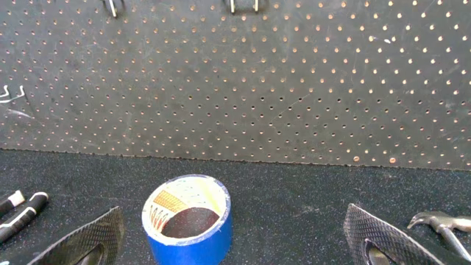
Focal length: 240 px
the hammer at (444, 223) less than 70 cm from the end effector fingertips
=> Yes
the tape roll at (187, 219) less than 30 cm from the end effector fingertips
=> Yes
